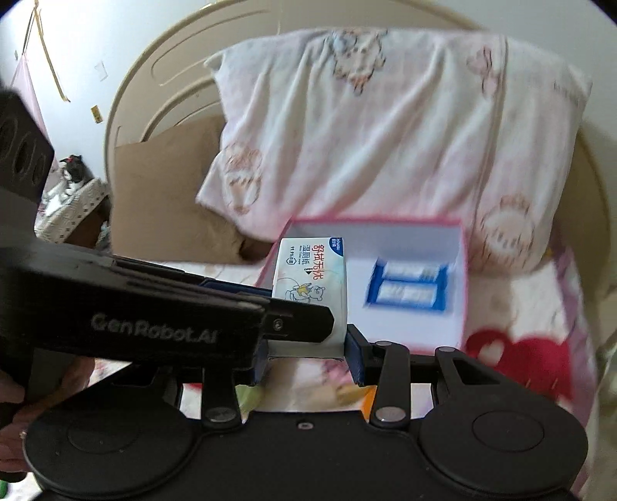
What distance is point (250,251) from the camera at in cm? Return JSON. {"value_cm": 61.4}
What distance is point (536,319) from the camera at in cm? Return JSON. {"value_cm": 33.5}
What distance is point (331,416) from the camera at in cm? Return JSON. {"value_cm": 6.0}
